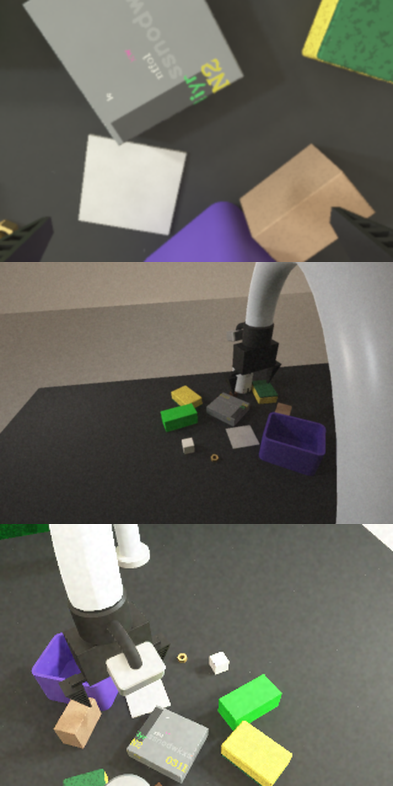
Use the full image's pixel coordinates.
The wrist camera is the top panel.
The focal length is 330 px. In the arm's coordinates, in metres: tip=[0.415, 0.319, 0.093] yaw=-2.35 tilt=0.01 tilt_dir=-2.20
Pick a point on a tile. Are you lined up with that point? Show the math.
Tile: pixel (130, 185)
Where the gripper would land: (187, 127)
Error right in the image ≈ -0.043 m
Error up in the image ≈ -0.042 m
Image right, in the arm's axes = (cos(yaw), sin(yaw)) = (cos(-2.35), sin(-2.35)) = (-0.703, -0.711)
Image up, in the arm's axes = (-sin(yaw), cos(yaw)) = (0.711, -0.703)
Move = error right × image right + error up × image up = -0.043 × (-0.703, -0.711) + (-0.042) × (0.711, -0.703) = (0.000, 0.060) m
Goal = tip + move = (0.415, 0.319) + (0.000, 0.060) = (0.415, 0.379) m
Length of the move = √(0.000² + 0.060²) = 0.060 m
Lined up (within 0.02 m)? 0.060 ≥ 0.02, so no
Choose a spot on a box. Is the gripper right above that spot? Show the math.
Box: pixel (137, 32)
Where the gripper would land: (187, 127)
Error right in the image ≈ -0.026 m
Error up in the image ≈ 0.064 m
Image right, in the arm's axes = (cos(yaw), sin(yaw)) = (cos(-2.35), sin(-2.35)) = (-0.703, -0.711)
Image up, in the arm's axes = (-sin(yaw), cos(yaw)) = (0.711, -0.703)
Move = error right × image right + error up × image up = -0.026 × (-0.703, -0.711) + 0.064 × (0.711, -0.703) = (0.064, -0.027) m
Goal = tip + move = (0.415, 0.319) + (0.064, -0.027) = (0.479, 0.292) m
Length of the move = √(0.064² + (-0.027)²) = 0.069 m
Lined up (within 0.02 m)? 0.069 ≥ 0.02, so no
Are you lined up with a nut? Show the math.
Nut: pixel (2, 227)
Where the gripper would land: (187, 127)
Error right in the image ≈ -0.138 m
Error up in the image ≈ -0.069 m
Image right, in the arm's axes = (cos(yaw), sin(yaw)) = (cos(-2.35), sin(-2.35)) = (-0.703, -0.711)
Image up, in the arm's axes = (-sin(yaw), cos(yaw)) = (0.711, -0.703)
Move = error right × image right + error up × image up = -0.138 × (-0.703, -0.711) + (-0.069) × (0.711, -0.703) = (0.048, 0.147) m
Goal = tip + move = (0.415, 0.319) + (0.048, 0.147) = (0.463, 0.466) m
Length of the move = √(0.048² + 0.147²) = 0.155 m
Lined up (within 0.02 m)? 0.155 ≥ 0.02, so no
